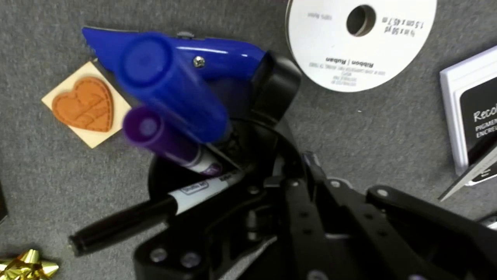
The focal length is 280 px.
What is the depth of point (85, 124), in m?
0.228
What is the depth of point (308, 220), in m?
0.095
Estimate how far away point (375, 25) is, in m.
0.197
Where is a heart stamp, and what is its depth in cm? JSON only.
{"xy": [82, 106], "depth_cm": 22.1}
